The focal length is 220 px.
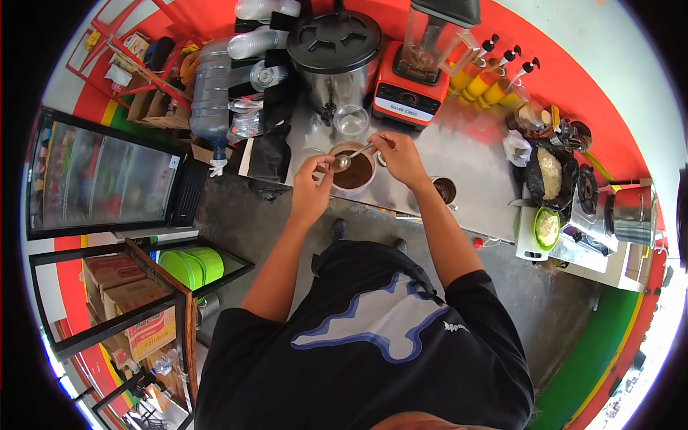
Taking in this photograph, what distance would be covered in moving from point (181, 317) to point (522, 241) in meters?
1.387

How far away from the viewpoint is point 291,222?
39.7cm

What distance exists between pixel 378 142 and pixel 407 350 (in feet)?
1.209

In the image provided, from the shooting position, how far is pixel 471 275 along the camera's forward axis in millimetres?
353

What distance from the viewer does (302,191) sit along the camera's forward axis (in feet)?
1.330

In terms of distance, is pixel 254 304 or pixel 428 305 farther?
pixel 254 304

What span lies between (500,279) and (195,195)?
2400 millimetres

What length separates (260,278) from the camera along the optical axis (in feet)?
1.168

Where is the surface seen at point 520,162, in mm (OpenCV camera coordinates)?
(548, -186, 573)

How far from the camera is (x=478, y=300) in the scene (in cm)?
29.5

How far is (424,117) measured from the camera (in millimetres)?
550

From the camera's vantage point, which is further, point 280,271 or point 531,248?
point 531,248

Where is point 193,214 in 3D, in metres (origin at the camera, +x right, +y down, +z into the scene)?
(-1.256, -0.023, 1.336)

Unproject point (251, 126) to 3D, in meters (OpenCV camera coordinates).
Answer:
(-0.259, -0.225, 0.462)

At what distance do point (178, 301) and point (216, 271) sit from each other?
2.341 ft

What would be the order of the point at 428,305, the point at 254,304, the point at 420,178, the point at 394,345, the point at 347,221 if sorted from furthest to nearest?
the point at 347,221
the point at 420,178
the point at 254,304
the point at 428,305
the point at 394,345

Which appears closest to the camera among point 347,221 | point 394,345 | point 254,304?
point 394,345

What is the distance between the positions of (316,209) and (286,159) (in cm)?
30.9

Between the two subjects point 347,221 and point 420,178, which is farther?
point 347,221

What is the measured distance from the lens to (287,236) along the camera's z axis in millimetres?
386

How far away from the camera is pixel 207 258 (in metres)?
1.239

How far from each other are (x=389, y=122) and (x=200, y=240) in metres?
1.598

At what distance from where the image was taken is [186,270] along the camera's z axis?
0.954m
